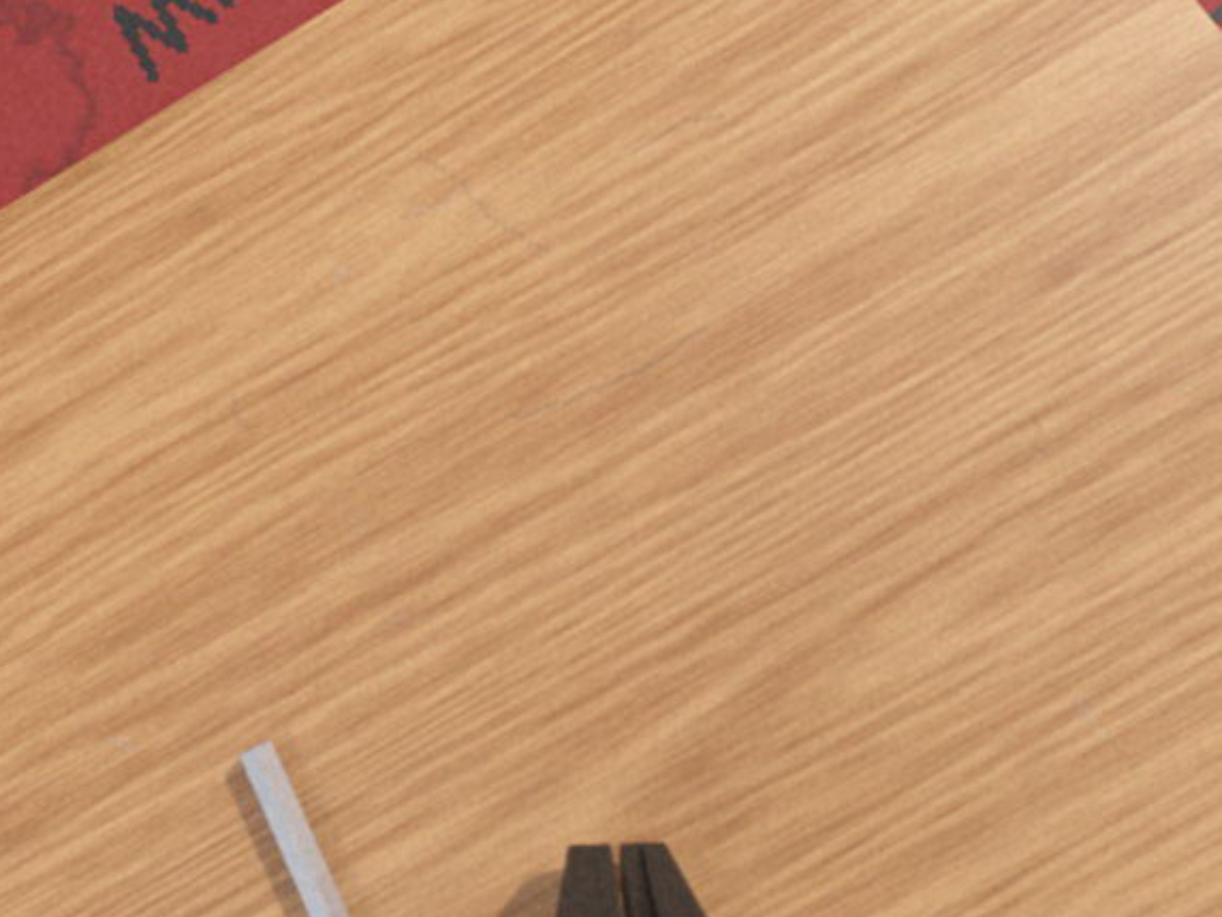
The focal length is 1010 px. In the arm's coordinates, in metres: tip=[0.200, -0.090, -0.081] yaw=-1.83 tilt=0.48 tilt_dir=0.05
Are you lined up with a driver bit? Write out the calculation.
Driver bit: at (300, 851)
Spot straight below the gripper: (616, 856)
Offset right in the picture ≈ -0.038 m
Offset up in the picture ≈ 0.001 m
Picture right, in the arm's axes = (cos(yaw), sin(yaw)) = (cos(-1.83), sin(-1.83)) = (-0.256, -0.967)
Picture up, in the arm's axes = (-sin(yaw), cos(yaw)) = (0.967, -0.256)
Move = offset right × picture right + offset up × picture up = -0.038 × (-0.256, -0.967) + 0.001 × (0.967, -0.256) = (0.011, 0.036) m
New position = tip + move = (0.200, -0.090) + (0.011, 0.036) = (0.211, -0.054) m
Distance to move = √(0.011² + 0.036²) = 0.038 m
Lined up (within 0.02 m)? 0.038 ≥ 0.02, so no
